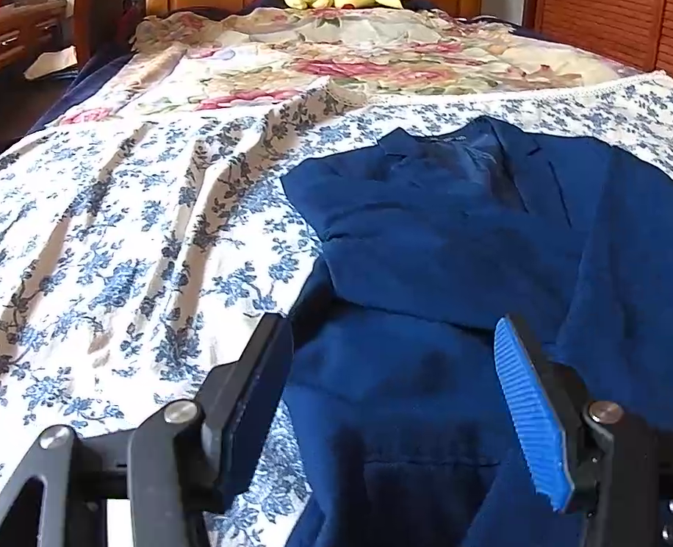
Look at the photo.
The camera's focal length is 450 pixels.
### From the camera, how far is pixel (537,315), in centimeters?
25.9 cm from the camera.

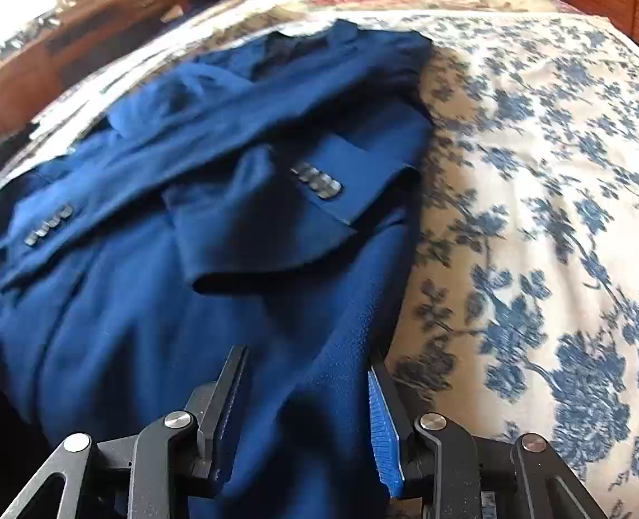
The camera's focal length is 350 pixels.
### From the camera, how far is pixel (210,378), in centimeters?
13.4 cm from the camera.

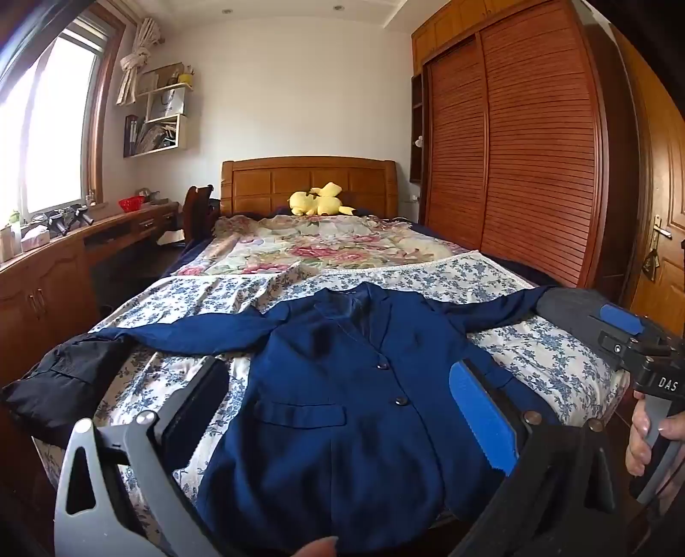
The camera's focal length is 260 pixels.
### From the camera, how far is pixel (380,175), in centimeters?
204.4 cm from the camera.

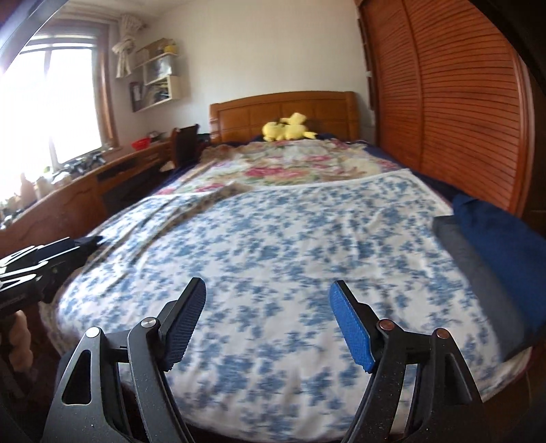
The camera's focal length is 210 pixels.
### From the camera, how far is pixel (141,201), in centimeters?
95.8 cm from the camera.

